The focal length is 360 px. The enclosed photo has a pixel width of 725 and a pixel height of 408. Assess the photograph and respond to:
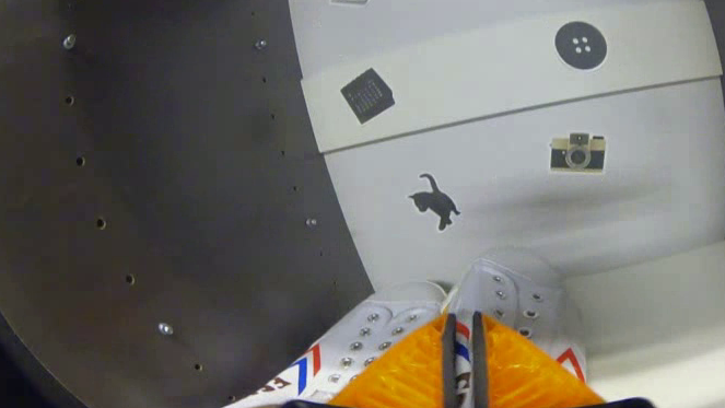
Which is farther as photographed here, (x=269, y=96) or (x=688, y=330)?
(x=269, y=96)

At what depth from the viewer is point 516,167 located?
0.237m

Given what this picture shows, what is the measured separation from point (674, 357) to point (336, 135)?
295 mm

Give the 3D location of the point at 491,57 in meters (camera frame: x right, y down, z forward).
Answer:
(0.084, -0.117, 0.217)

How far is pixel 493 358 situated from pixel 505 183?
6.70 inches

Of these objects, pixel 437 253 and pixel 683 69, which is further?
pixel 437 253

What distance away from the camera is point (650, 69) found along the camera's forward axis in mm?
171

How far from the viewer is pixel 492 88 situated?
22.4 centimetres

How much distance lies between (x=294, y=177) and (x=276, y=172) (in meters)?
0.020

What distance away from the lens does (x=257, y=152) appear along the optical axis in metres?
0.231

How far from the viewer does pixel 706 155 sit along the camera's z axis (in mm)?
172

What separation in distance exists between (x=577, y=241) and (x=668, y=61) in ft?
0.572

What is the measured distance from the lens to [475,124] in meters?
0.238

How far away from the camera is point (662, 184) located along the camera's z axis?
0.642 ft

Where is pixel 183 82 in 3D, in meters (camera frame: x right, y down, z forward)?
(-0.109, -0.073, 0.178)

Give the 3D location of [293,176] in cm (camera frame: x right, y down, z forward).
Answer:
(-5.1, -2.2, 26.1)

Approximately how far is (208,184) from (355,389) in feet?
0.477

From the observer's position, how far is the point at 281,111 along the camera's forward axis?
0.260 metres

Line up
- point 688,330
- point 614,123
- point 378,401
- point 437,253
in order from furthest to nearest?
point 437,253 → point 614,123 → point 688,330 → point 378,401

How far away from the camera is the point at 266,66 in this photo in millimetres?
246

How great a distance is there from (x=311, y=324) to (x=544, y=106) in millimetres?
239

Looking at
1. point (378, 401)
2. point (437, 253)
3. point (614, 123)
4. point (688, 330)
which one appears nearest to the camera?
point (378, 401)
